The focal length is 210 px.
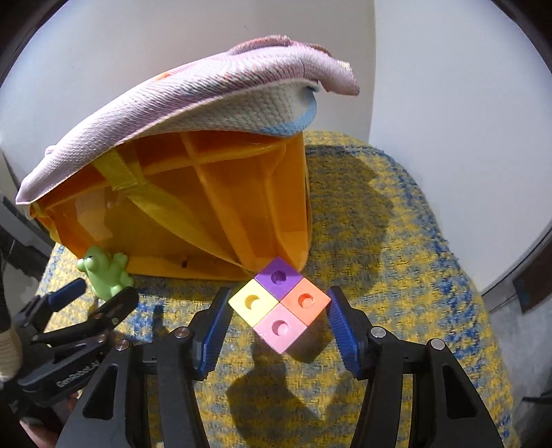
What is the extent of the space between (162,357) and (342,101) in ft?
1.47

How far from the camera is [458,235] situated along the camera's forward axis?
7.42 inches

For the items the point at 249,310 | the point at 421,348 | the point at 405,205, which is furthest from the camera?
the point at 405,205

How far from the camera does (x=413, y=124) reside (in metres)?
0.25

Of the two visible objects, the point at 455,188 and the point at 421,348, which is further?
the point at 455,188

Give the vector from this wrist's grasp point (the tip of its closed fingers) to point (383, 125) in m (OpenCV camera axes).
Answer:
(0.200, -0.246, 0.201)

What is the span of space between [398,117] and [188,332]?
39.9 cm

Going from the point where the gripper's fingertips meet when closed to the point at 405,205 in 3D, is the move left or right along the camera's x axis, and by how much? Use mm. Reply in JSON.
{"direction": "right", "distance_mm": 173}

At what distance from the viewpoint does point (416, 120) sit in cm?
23.7

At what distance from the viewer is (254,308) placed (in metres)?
0.10

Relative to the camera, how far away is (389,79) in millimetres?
265

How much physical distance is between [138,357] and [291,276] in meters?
0.08

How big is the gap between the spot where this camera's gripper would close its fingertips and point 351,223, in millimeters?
140

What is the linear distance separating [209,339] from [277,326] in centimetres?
3.4

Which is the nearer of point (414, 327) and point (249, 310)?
point (249, 310)

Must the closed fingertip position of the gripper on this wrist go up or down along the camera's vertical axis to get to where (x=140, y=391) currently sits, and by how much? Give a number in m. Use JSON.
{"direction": "down", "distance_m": 0.017}

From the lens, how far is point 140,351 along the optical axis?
59 millimetres

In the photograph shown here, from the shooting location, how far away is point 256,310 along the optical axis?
94 mm

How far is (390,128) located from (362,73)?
0.398 feet

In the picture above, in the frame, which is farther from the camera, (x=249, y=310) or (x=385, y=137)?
(x=385, y=137)

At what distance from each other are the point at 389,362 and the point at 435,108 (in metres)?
0.31

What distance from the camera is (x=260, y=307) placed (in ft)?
0.31

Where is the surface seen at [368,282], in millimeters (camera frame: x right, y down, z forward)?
(86, 46, 186)

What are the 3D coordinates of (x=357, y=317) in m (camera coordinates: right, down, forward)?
(0.034, 0.035, 0.082)

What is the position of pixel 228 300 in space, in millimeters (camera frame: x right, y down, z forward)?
(-24, 32, 98)

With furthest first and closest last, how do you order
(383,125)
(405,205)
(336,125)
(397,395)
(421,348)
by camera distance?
(336,125), (383,125), (405,205), (421,348), (397,395)

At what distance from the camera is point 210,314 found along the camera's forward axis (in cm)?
8.3
